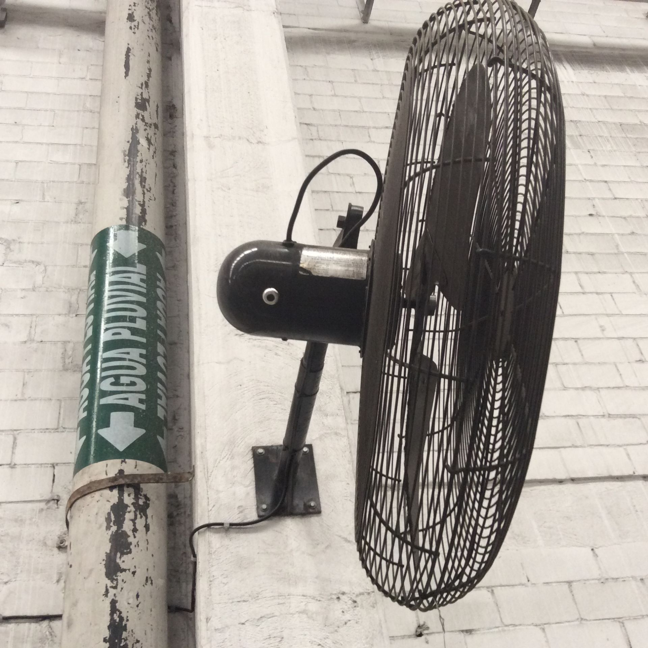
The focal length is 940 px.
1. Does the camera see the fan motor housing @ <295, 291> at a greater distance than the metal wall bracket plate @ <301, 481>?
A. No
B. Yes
A
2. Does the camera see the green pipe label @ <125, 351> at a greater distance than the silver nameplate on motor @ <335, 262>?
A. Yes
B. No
A
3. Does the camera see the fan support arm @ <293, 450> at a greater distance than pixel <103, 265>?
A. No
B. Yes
A
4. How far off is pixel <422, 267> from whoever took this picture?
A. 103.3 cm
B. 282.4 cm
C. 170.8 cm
A
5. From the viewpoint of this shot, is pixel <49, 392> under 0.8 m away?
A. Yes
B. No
B
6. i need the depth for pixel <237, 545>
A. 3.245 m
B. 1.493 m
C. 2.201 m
B
